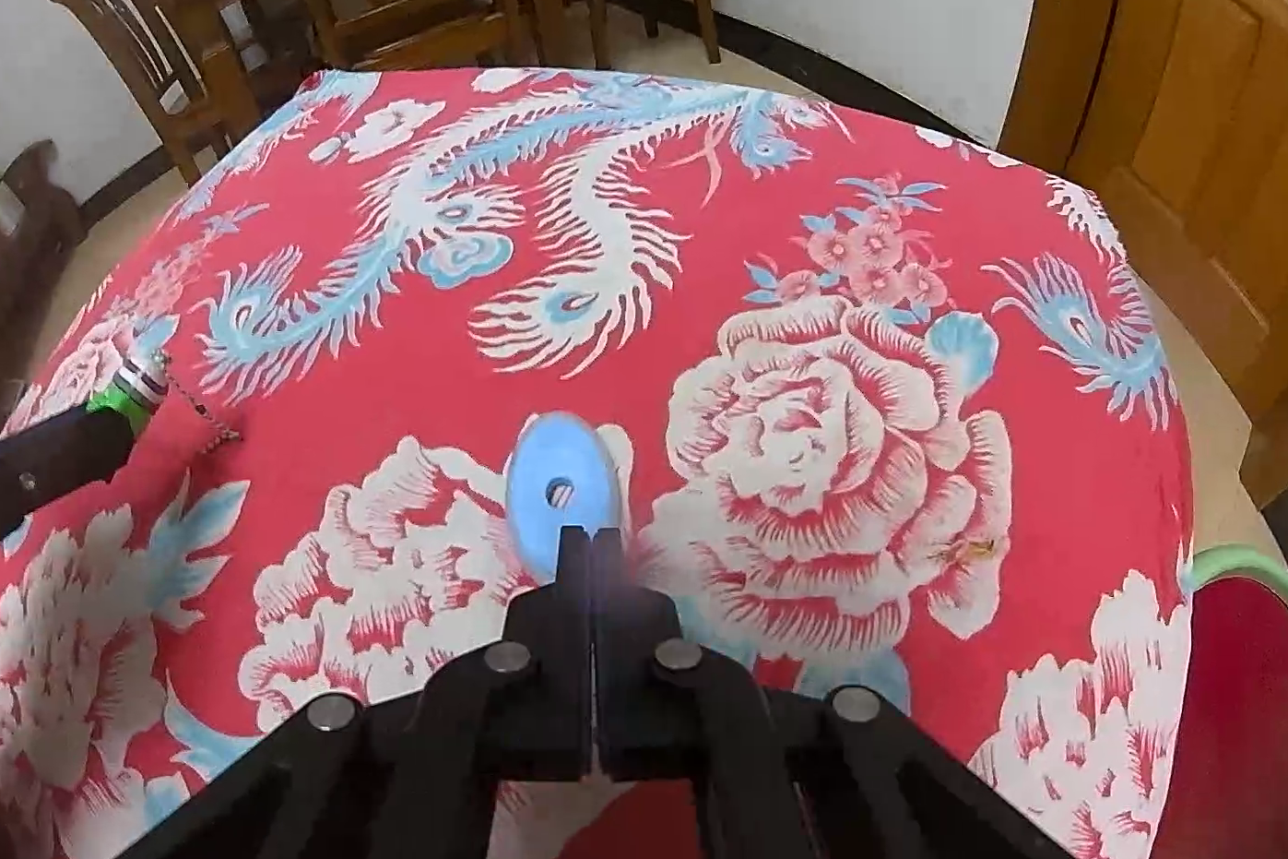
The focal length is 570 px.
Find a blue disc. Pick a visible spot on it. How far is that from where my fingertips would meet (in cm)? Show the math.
Where the fingertips would meet: at (592, 554), depth ~ 12.9 cm
Blue disc: at (559, 480), depth ~ 15.1 cm
Ahead = object depth - fingertip depth = 15.1 - 12.9 = 2.2 cm
Right of the fingertips ~ -0.9 cm
Down from the fingertips ~ -1.5 cm
Total distance = sqrt(ahead**2 + right**2 + down**2) = sqrt(2.2**2 + (-0.9)**2 + (-1.5)**2) = 2.8 cm
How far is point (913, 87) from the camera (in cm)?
104.6
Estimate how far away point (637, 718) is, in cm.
6.8
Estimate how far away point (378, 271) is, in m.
0.220
